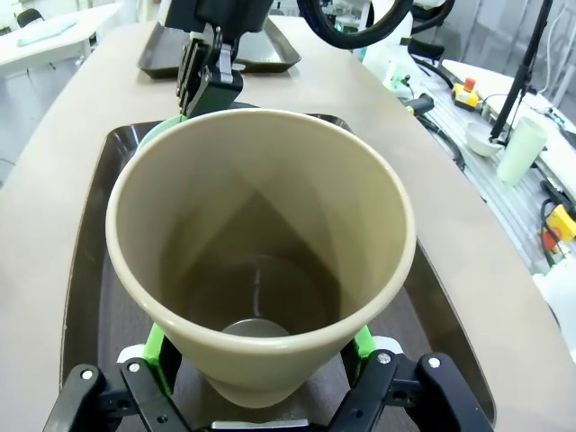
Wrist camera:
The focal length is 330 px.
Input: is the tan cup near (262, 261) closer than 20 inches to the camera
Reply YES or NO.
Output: YES
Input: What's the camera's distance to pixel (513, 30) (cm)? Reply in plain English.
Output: The range from the camera to pixel (513, 30) is 260.8 centimetres.
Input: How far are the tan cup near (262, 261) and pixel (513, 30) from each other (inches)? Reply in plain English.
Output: The segment joining the tan cup near (262, 261) and pixel (513, 30) has a length of 168.7 inches.
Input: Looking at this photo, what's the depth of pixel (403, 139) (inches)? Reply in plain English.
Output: Along the camera's viewing axis, pixel (403, 139) is 17.1 inches out.
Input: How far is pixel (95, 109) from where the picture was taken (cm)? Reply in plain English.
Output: In camera coordinates, pixel (95, 109) has a depth of 41.8 centimetres.
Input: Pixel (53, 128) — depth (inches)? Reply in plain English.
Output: In this image, the depth of pixel (53, 128) is roughly 15.1 inches.
